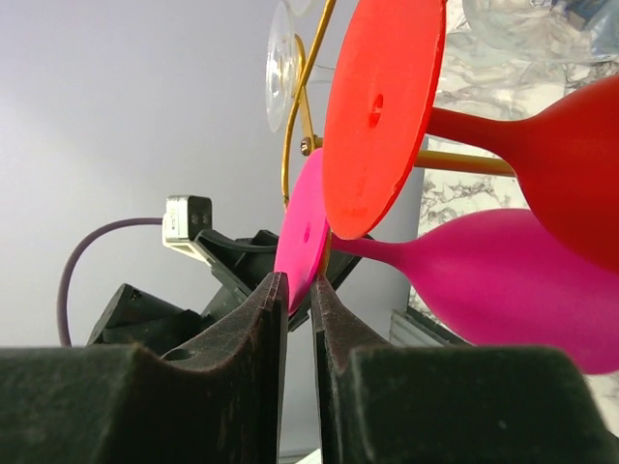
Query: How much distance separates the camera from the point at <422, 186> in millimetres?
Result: 726 millimeters
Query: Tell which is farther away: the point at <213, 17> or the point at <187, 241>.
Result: The point at <213, 17>
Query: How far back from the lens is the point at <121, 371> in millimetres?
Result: 34 millimeters
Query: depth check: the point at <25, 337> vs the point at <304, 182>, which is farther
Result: The point at <25, 337>
